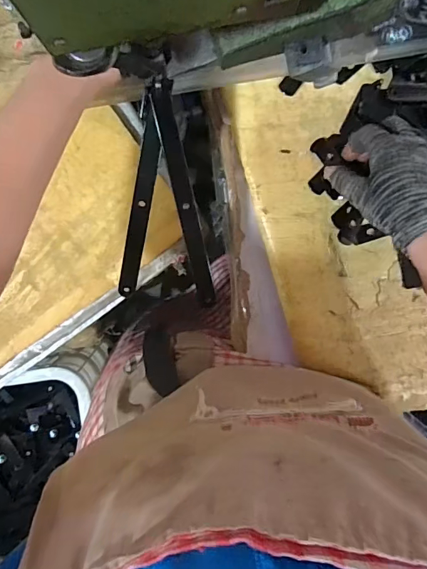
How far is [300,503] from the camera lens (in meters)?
0.19

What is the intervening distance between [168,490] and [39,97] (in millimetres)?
269

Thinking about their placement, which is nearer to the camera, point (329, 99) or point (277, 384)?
point (277, 384)

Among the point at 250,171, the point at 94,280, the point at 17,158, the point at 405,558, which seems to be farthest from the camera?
the point at 94,280

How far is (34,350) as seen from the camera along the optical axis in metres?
0.53

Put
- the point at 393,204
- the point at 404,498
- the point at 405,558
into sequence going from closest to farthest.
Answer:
the point at 405,558 < the point at 404,498 < the point at 393,204

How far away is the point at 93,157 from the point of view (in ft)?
1.65

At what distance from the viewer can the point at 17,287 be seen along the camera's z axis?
0.52m

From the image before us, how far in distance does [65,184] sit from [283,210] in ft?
0.86

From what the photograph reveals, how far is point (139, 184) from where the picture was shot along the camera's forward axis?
379 millimetres

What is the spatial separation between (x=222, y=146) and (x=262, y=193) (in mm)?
70

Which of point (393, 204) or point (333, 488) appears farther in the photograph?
point (393, 204)

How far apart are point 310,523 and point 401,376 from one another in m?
0.33

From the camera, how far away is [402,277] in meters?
0.48

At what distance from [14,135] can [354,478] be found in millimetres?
299

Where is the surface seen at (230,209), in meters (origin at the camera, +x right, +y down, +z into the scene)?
(0.018, -0.088, 0.480)

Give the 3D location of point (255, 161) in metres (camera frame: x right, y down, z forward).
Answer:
(0.045, -0.135, 0.450)

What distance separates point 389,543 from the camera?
0.17 m

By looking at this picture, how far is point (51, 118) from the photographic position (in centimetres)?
29.7

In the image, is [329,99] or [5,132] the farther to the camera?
[329,99]

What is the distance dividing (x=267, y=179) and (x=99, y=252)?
221 millimetres

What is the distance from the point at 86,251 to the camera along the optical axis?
0.52 m

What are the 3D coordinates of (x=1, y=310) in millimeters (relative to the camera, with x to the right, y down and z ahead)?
(-258, 29, 513)
